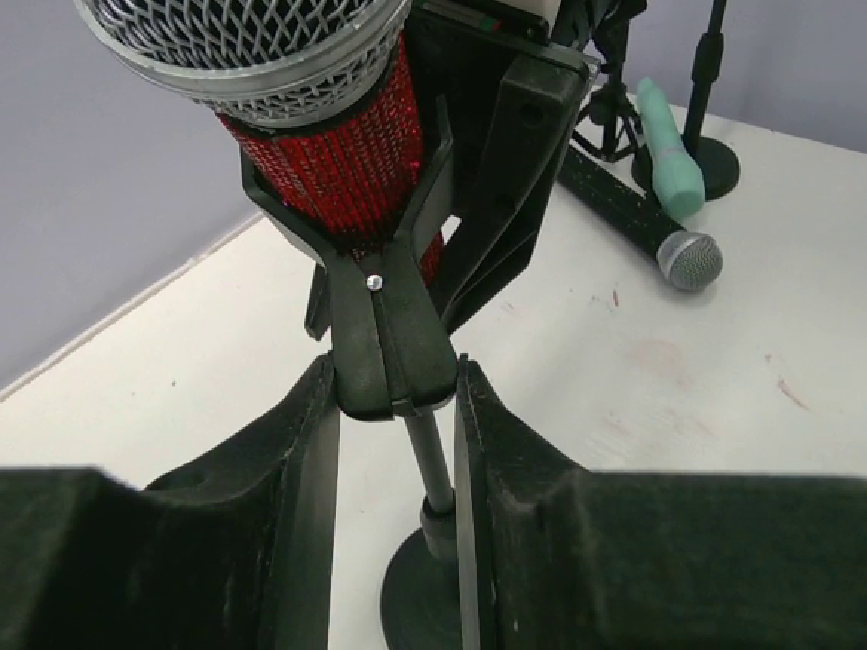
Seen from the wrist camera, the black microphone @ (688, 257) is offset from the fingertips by 228 mm right.
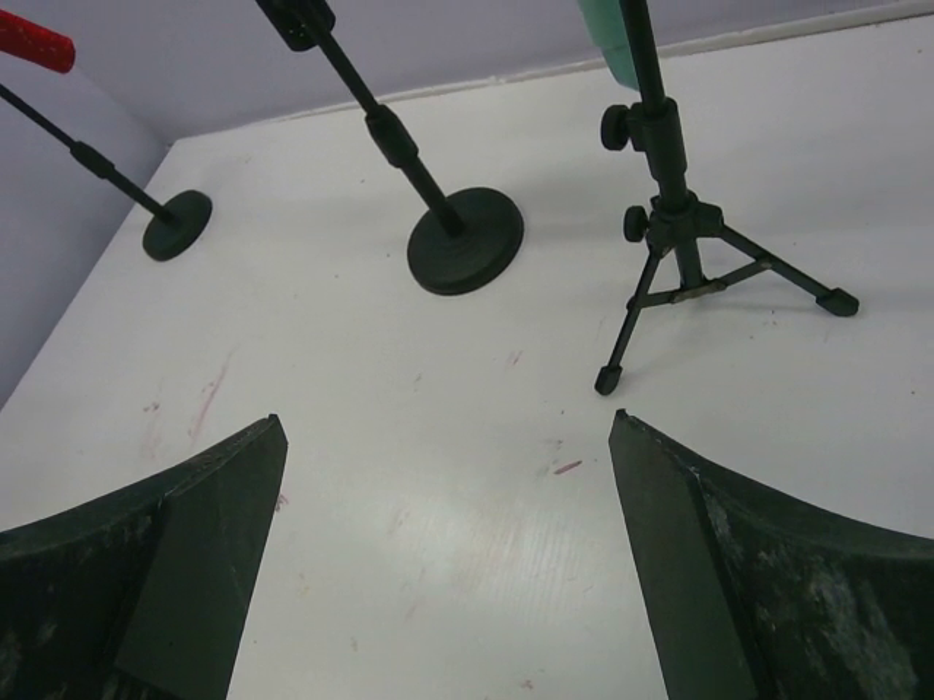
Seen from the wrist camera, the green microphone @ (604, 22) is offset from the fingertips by 74 mm right.
